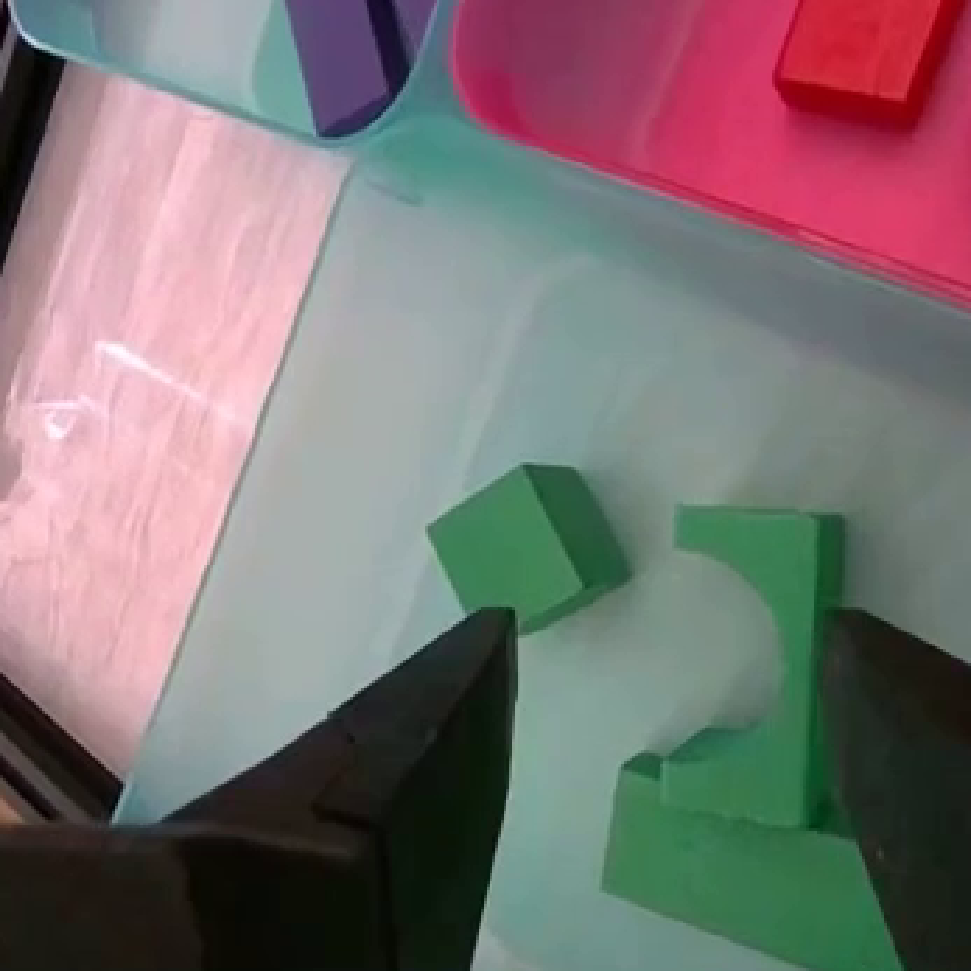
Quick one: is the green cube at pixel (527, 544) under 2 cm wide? No.
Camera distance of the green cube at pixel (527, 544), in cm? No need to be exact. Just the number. 20
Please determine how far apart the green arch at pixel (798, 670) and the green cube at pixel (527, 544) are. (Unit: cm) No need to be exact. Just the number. 6
